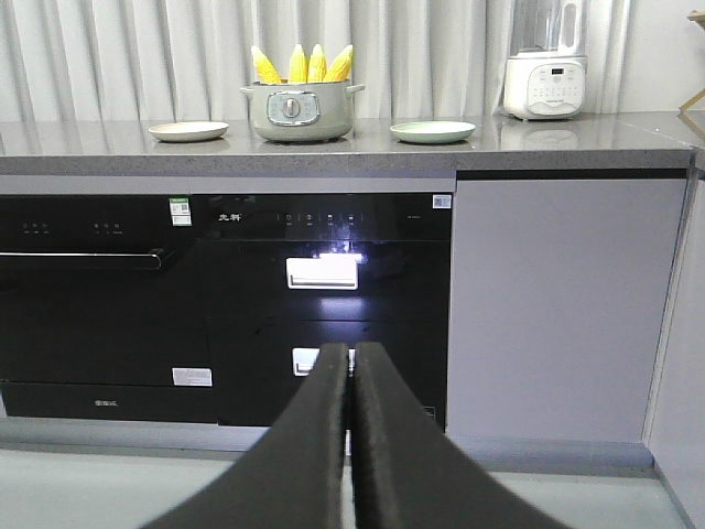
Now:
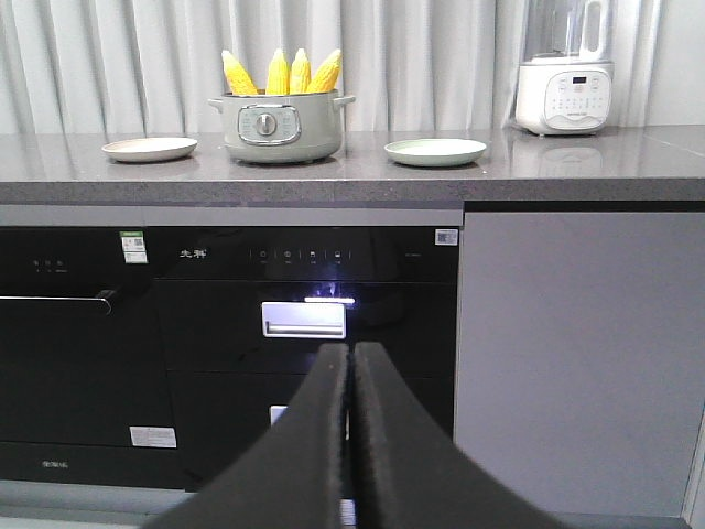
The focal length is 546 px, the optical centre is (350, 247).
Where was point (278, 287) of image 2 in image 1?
[300, 245]
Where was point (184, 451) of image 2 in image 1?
[218, 390]
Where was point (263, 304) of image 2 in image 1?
[288, 260]
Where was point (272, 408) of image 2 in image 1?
[294, 350]
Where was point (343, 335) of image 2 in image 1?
[355, 286]
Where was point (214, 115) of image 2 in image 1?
[237, 104]
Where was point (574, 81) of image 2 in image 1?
[553, 72]
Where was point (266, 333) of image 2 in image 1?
[290, 285]
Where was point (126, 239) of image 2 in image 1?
[173, 205]
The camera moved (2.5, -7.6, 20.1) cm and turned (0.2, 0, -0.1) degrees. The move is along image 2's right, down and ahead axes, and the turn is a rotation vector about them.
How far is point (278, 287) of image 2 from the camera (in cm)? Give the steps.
Same point in image 1: (300, 245)
Lens distortion: small
Corrected for the turn = (300, 245) rotated by (-0.2, 0, 0.1) degrees = (300, 247)
Disparity in y = 247 − 287 = -40 px
Pixels from centre = 247 − 247 = 0 px
Depth = (focal length × move down − pixels from centre × move ahead) / disparity = (546 × (-7.6) − 0 × 20.1) / (-40) = (-4149.6 − 0) / (-40) = -4149.6 / (-40) = 103.7 cm
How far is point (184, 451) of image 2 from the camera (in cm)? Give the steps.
Same point in image 1: (218, 390)
Lens distortion: small
Corrected for the turn = (218, 390) rotated by (-0.2, 0, 0.1) degrees = (218, 392)
Disparity in y = 392 − 451 = -59 px
Pixels from centre = 392 − 247 = 145 px
Depth = (focal length × move down − pixels from centre × move ahead) / disparity = (546 × (-7.6) − 145 × 20.1) / (-59) = (-4149.6 − 2914.5) / (-59) = -7064.1 / (-59) = 119.7 cm
